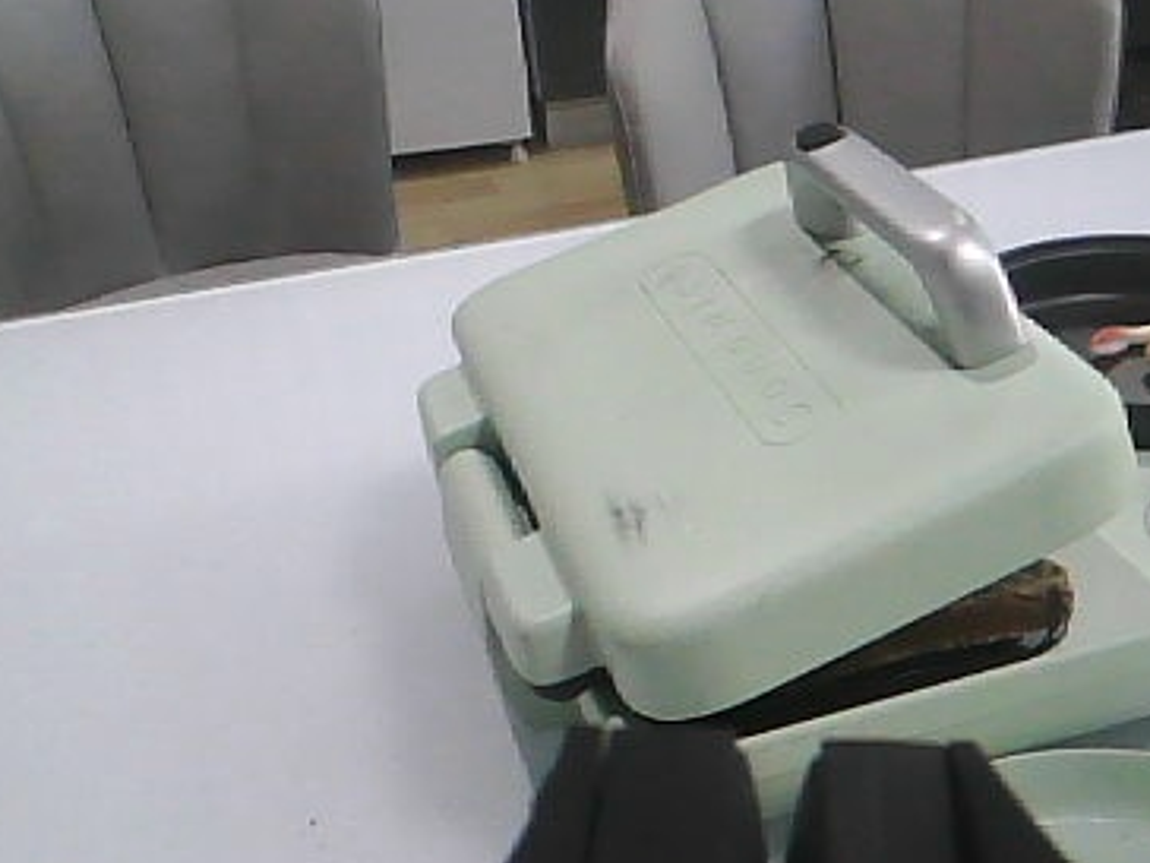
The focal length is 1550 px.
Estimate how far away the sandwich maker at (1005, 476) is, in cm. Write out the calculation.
True size ≈ 17.4 cm
Endpoints: (923, 181), (1077, 732)
Apparent size = sqrt((1077 - 923)^2 + (732 - 181)^2) = 572 px
Distance from the camera = focal length * true size / apparent size = 1550 * 17.4 / 572 = 47.2 cm
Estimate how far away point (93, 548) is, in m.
0.638
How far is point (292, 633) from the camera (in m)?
0.579
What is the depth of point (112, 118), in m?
1.610
